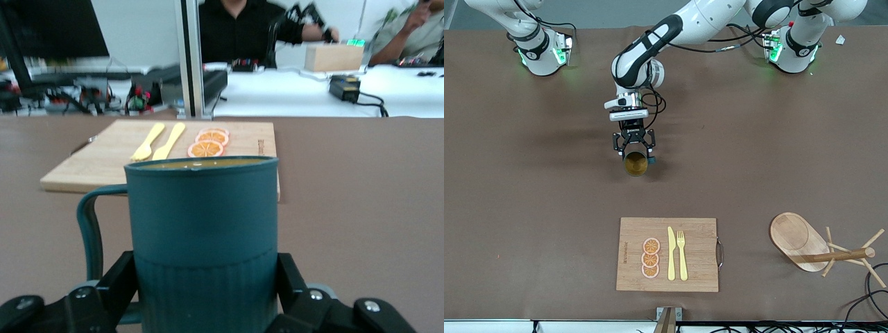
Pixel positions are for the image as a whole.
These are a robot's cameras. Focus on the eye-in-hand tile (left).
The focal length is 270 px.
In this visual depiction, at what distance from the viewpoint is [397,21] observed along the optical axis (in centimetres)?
153.9

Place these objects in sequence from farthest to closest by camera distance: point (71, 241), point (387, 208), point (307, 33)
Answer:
point (307, 33) → point (387, 208) → point (71, 241)

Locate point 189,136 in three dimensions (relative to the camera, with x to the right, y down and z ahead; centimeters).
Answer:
(-6.3, -6.0, 48.5)

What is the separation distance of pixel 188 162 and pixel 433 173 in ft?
1.312

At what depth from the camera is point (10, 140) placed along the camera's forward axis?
0.543m

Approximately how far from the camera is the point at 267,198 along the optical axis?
122 mm

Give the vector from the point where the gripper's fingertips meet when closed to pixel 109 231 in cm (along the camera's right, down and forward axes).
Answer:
(-11.9, 0.8, 13.9)

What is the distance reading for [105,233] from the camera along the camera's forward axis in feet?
0.986

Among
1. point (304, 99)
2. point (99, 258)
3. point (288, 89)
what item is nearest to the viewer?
point (99, 258)

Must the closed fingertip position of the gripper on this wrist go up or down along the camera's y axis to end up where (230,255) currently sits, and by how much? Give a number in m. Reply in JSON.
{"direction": "up", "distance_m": 0.026}

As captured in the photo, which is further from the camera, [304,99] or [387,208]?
[304,99]

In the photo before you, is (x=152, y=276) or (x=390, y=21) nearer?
(x=152, y=276)

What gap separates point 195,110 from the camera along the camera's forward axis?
59.3cm

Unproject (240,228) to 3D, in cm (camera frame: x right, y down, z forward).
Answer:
(0.7, 2.5, 11.4)

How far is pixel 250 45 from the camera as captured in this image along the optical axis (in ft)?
4.642

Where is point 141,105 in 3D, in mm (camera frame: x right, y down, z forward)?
(-215, -169, 702)

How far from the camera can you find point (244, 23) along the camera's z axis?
54.90 inches

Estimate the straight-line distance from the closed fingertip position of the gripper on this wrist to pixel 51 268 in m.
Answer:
0.187

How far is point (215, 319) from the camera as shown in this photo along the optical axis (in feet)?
0.384

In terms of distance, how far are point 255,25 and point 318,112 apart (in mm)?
954

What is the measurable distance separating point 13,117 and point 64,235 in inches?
21.97

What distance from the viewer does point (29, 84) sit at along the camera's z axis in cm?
86.8

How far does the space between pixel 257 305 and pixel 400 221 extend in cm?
25.7

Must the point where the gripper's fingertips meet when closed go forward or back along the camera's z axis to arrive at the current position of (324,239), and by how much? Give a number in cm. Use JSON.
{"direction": "forward", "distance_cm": 12.0}

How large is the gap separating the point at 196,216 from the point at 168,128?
16.78 inches

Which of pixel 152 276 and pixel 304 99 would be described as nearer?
pixel 152 276

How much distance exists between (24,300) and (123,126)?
47.5cm
